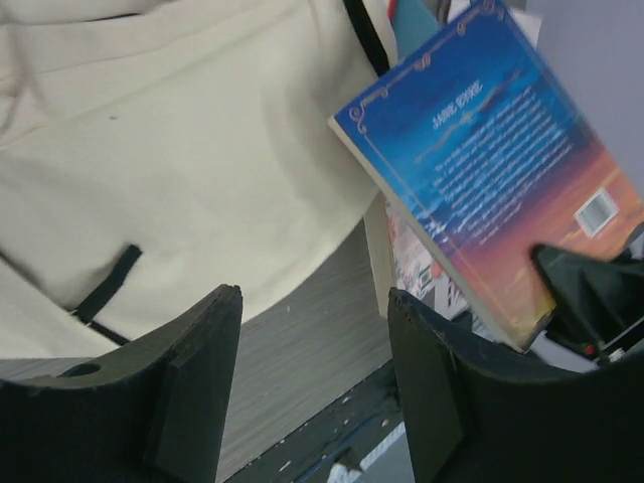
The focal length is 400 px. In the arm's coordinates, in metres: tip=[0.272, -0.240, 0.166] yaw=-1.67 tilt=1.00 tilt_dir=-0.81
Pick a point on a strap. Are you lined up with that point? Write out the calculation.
Strap: at (367, 35)
Where the gripper would land if lowered vertically: (167, 246)
Offset right in the picture ≈ 0.164 m
Offset up in the picture ≈ 0.149 m
Picture right, in the arm's axes = (cos(yaw), sin(yaw)) = (cos(-1.67), sin(-1.67)) = (-0.099, -0.995)
Picture up, in the arm's axes = (-sin(yaw), cos(yaw)) = (0.995, -0.099)
Move = offset right × picture right + offset up × picture up = 0.164 × (-0.099, -0.995) + 0.149 × (0.995, -0.099) = (0.132, -0.178) m
Goal = tip + move = (0.272, -0.240) + (0.132, -0.178) = (0.404, -0.418) m
Length of the move = √(0.132² + (-0.178)²) = 0.222 m
Lined up (within 0.02 m)? 0.222 ≥ 0.02, so no
